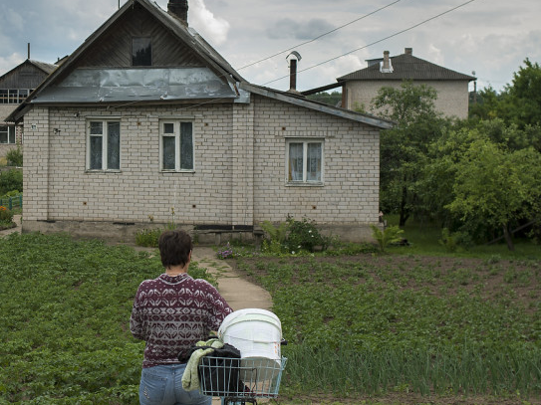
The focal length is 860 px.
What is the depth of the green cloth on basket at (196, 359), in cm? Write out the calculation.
Opposite edges: (216, 332), (185, 390)
Real size ≈ 36.4 cm
Size in pixels = sqrt((216 - 185)^2 + (390 - 332)^2) = 66 px
Distance = focal length * real size / size in pixels = 860 * 36.4 / 66 = 474.3 cm
